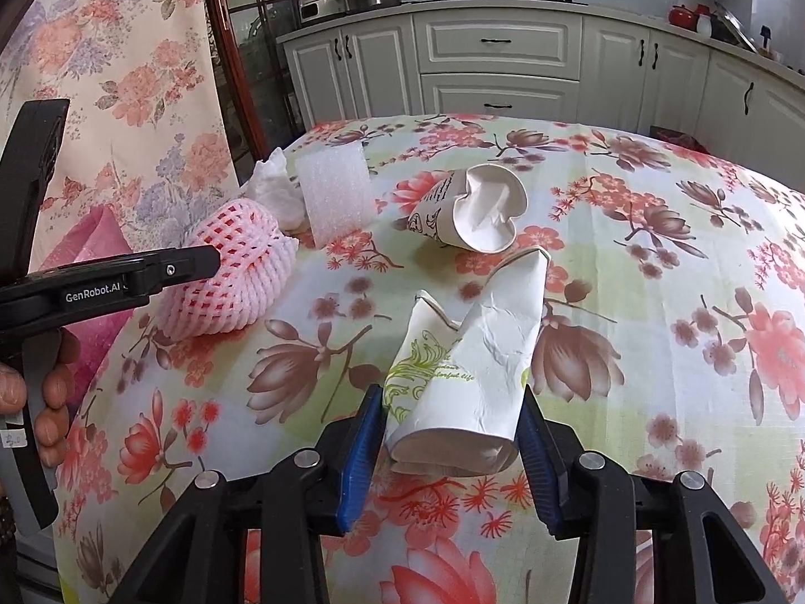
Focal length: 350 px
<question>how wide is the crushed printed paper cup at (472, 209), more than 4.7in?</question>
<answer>no</answer>
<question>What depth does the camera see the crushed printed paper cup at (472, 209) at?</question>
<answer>7.1in</answer>
